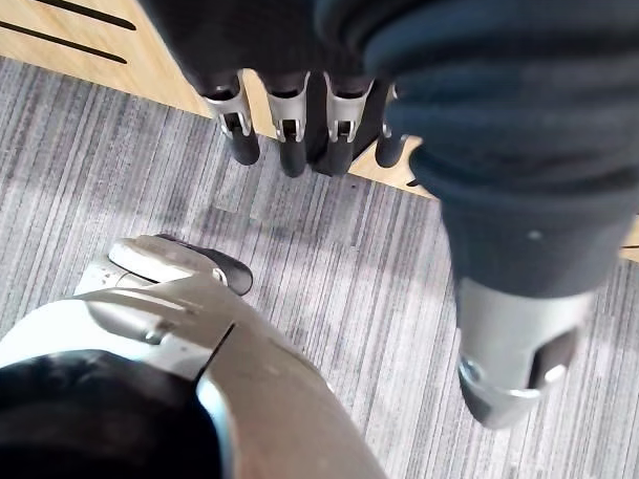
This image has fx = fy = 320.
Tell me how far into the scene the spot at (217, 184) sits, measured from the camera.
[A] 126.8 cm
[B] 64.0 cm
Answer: B
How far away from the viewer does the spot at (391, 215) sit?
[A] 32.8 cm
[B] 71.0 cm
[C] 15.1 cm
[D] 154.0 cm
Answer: B
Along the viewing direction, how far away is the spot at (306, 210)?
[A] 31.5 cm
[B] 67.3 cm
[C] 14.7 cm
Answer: B
